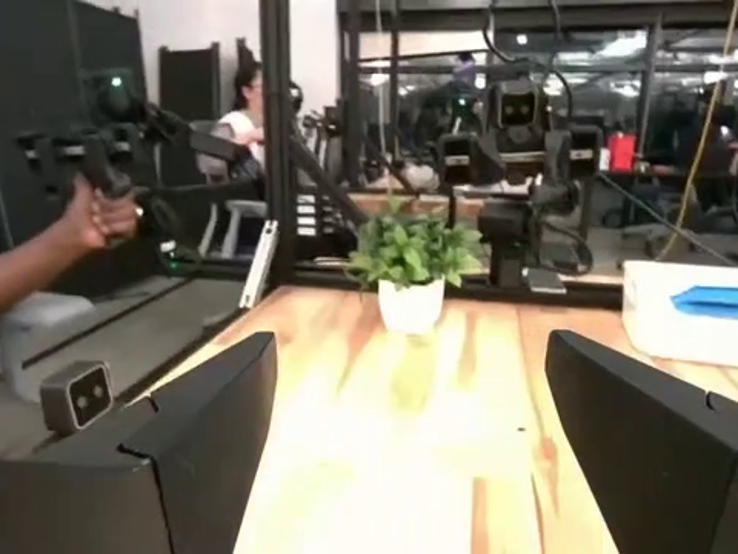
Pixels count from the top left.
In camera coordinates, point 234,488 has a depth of 84 millimetres.
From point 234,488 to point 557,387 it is 65 millimetres.
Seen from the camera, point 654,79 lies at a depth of 3797 millimetres.
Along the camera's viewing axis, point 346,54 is 3659 millimetres out.
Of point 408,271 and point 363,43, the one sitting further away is point 363,43.
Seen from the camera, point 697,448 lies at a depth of 64 millimetres.
